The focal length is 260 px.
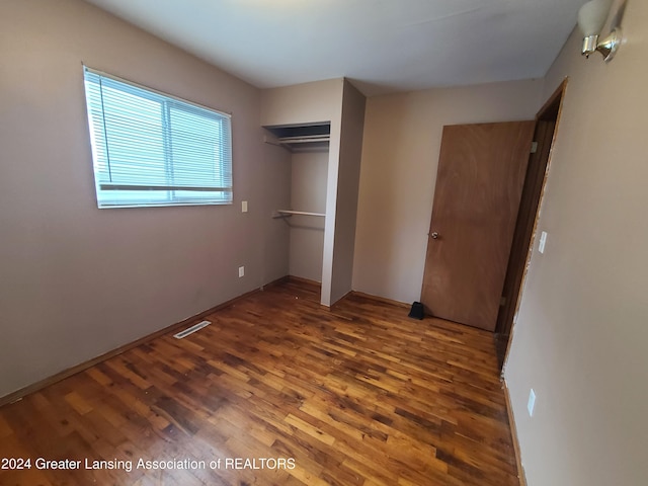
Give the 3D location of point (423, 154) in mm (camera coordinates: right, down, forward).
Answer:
(1123, -998, 2922)

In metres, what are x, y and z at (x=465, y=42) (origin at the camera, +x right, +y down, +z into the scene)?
(1.02, -1.45, 1.87)

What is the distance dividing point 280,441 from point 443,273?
2.30 m

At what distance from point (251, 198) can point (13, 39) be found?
201cm

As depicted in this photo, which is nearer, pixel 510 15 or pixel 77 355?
pixel 510 15

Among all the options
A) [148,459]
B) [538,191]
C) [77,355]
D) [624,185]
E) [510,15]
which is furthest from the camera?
[538,191]

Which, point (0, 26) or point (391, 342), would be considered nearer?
point (0, 26)

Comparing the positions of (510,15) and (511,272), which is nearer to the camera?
(510,15)

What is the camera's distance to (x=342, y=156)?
2.80 m

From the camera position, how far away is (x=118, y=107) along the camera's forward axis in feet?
6.22

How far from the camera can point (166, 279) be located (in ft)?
7.86

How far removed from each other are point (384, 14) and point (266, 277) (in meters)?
3.02

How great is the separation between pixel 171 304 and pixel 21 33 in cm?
205

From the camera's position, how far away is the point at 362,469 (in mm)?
1323

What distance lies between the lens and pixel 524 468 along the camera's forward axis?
1.30m

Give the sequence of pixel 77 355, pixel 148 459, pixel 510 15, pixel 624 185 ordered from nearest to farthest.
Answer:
pixel 624 185 → pixel 148 459 → pixel 510 15 → pixel 77 355

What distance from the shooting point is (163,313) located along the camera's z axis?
2422 mm

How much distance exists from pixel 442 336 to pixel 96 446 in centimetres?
272

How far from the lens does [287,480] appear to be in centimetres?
126

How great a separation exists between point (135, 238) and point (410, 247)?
278 cm

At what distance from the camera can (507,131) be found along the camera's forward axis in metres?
2.46

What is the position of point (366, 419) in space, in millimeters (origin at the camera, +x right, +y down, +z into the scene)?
(261, 1098, 1612)

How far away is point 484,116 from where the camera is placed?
8.56ft
